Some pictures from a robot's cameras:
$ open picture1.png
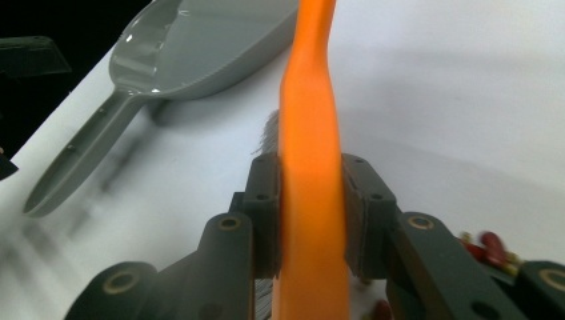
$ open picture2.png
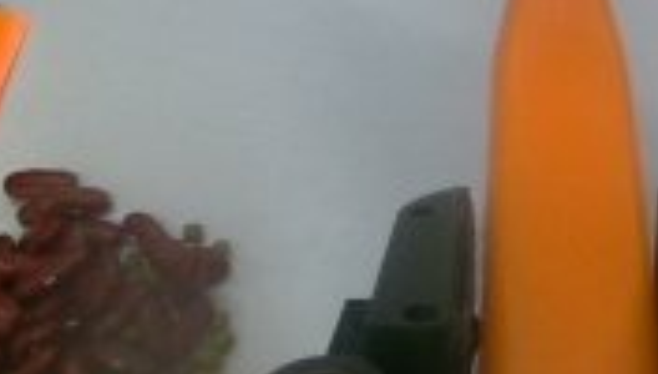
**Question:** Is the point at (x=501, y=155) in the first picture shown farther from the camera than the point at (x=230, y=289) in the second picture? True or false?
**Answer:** false

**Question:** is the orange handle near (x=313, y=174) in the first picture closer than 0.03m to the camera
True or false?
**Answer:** false

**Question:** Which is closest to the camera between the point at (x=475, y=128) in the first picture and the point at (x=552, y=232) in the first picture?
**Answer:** the point at (x=552, y=232) in the first picture

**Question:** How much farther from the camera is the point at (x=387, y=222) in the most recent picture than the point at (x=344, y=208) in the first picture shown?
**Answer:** 0.105m

